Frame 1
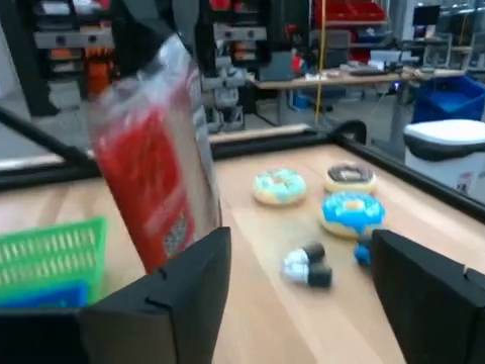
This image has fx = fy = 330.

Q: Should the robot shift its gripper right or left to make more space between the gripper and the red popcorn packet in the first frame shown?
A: right
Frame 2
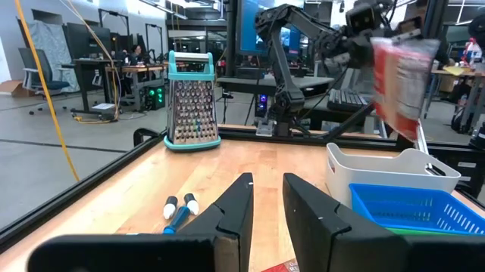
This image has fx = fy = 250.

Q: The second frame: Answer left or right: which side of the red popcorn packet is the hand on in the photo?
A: left
